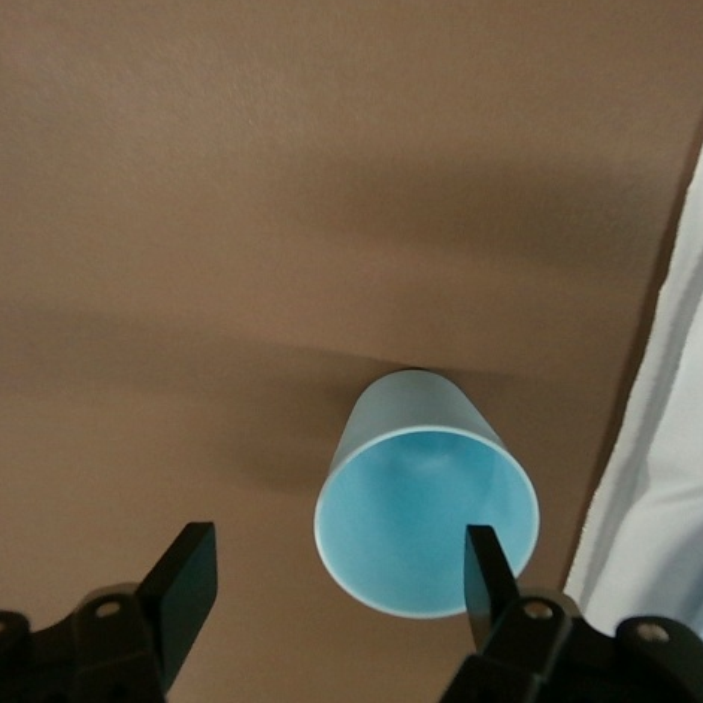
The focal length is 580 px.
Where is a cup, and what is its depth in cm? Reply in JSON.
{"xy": [421, 470], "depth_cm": 27.9}
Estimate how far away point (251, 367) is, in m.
0.265
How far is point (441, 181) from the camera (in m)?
0.241
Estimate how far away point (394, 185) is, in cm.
24.1
